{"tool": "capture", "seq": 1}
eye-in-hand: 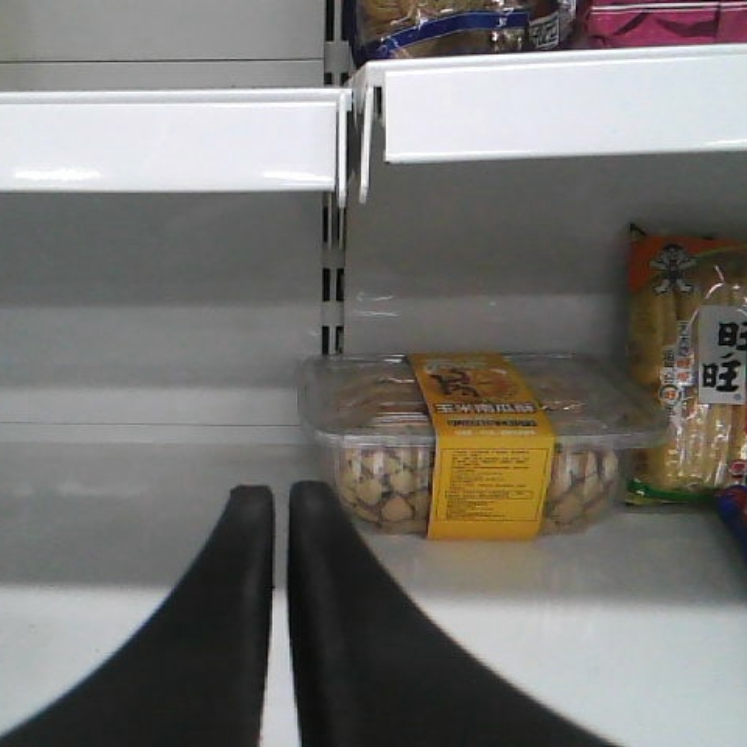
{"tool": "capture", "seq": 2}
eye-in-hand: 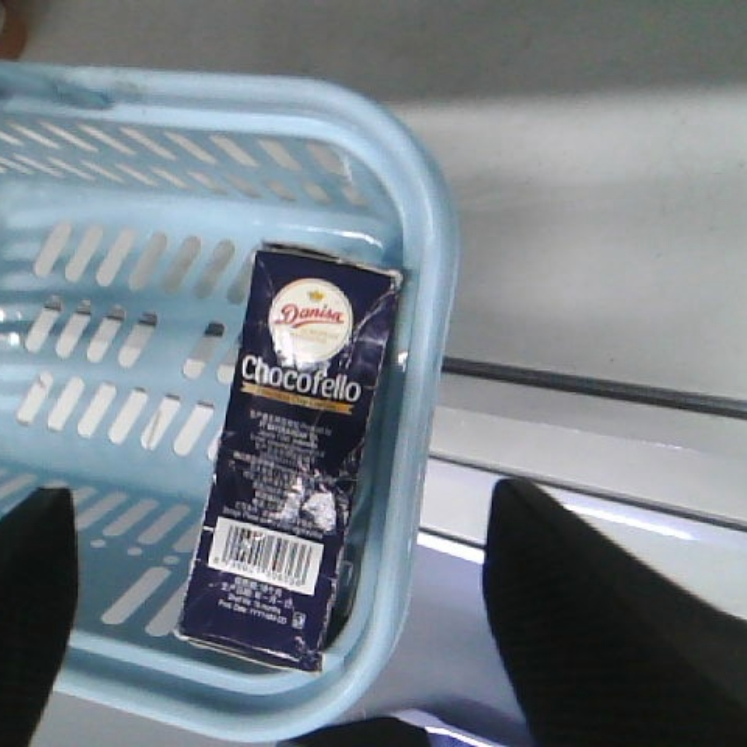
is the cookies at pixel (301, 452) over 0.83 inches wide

Yes

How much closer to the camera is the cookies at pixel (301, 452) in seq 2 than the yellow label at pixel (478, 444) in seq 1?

10.8 inches

